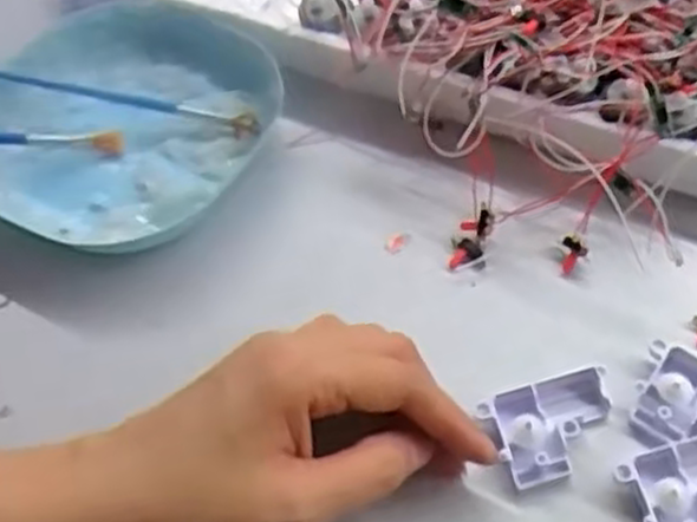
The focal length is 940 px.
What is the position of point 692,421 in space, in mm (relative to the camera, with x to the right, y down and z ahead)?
(132, 62, 356)

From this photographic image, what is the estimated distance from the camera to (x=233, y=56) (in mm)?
471

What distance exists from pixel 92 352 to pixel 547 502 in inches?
7.64

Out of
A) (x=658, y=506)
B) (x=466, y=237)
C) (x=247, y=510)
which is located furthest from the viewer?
(x=466, y=237)

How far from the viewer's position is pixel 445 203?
42.3 cm

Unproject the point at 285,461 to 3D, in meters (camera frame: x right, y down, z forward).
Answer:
(-0.019, 0.063, 0.313)

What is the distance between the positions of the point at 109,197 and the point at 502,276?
0.179m

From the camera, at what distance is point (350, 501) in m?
0.321

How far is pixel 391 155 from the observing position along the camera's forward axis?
1.441ft

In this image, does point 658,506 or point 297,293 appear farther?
point 297,293

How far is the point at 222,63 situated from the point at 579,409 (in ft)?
0.799

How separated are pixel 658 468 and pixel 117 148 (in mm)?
277

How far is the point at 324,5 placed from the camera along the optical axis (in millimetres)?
453

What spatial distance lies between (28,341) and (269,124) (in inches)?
5.38

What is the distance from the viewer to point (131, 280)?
0.418 meters

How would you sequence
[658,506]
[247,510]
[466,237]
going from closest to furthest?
[247,510], [658,506], [466,237]

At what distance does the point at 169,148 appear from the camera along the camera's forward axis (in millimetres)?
452

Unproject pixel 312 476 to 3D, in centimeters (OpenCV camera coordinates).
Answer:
(-1.1, 6.8, 31.6)

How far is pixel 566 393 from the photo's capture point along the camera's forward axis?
0.367 metres

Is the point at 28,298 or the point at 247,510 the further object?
the point at 28,298

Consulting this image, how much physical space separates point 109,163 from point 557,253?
21.1cm

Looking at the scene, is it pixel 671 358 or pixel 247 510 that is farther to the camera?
pixel 671 358

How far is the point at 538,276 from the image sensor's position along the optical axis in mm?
402
